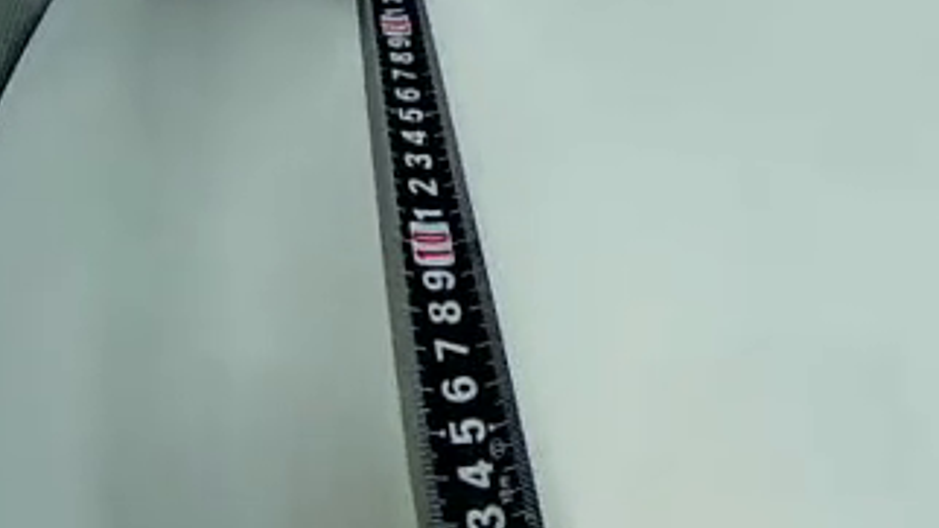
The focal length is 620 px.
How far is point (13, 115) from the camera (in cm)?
21.8
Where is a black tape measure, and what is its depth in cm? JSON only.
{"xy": [476, 494], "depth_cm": 13.0}
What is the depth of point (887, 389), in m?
0.15
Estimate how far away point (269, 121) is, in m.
0.20
